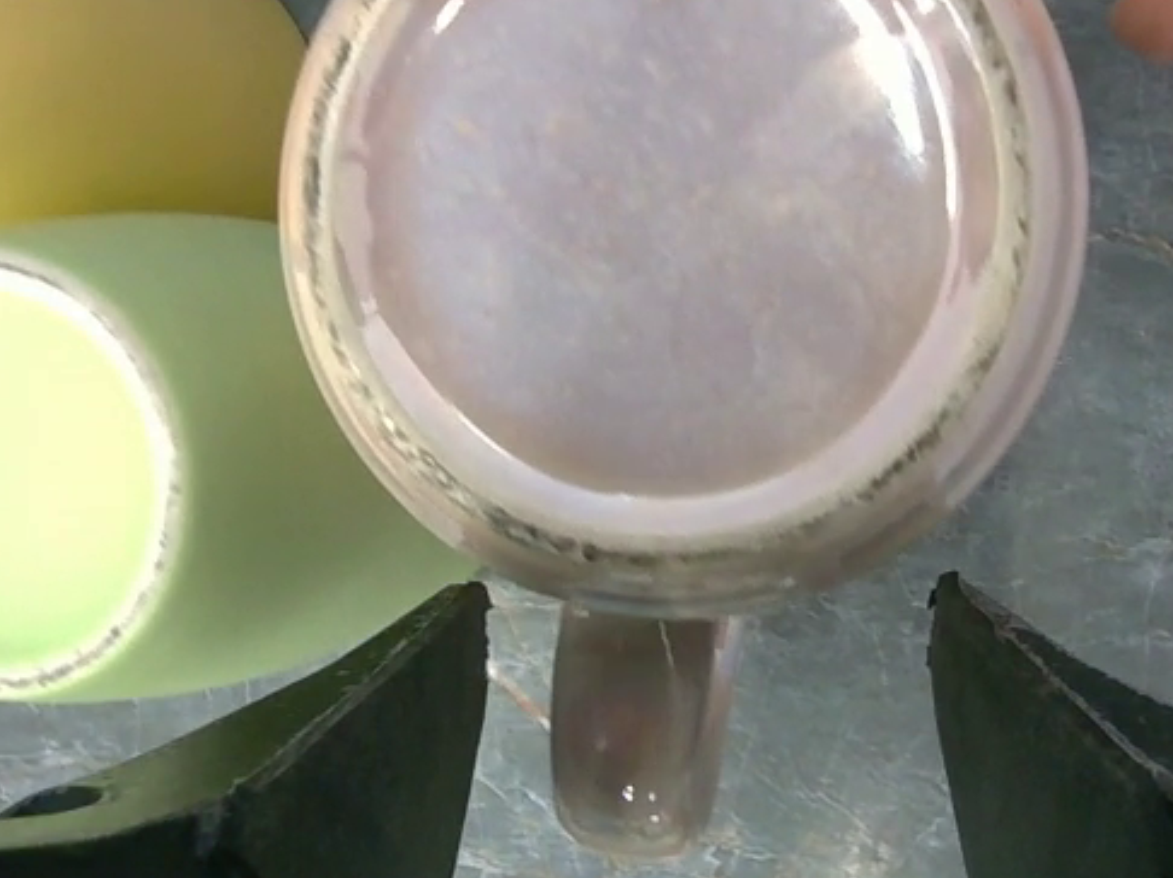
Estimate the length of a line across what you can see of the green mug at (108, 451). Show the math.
True size: about 6.4 cm
Opposite edges: (51, 223), (169, 694)
Size in the image = sqrt((169 - 51)^2 + (694 - 223)^2) = 486 px
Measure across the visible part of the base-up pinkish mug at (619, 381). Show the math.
True size: about 7.5 cm
Opposite edges: (319, 381), (1043, 381)
Size in the image = 1043 - 319 = 724 px
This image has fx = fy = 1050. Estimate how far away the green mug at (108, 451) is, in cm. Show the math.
Distance from the camera = focal length * true size / size in the image = 1050 * 6.4 / 486 = 13.8 cm
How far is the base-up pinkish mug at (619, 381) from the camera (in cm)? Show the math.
Distance from the camera = focal length * true size / size in the image = 1050 * 7.5 / 724 = 10.9 cm
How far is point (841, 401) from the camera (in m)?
0.101
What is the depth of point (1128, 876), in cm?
7.7
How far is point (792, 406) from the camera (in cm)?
10.2
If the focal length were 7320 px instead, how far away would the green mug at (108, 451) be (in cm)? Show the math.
Distance from the camera = focal length * true size / size in the image = 7320 * 6.4 / 486 = 96.4 cm
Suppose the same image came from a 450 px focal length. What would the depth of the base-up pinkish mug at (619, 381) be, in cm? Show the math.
Distance from the camera = focal length * true size / size in the image = 450 * 7.5 / 724 = 4.7 cm
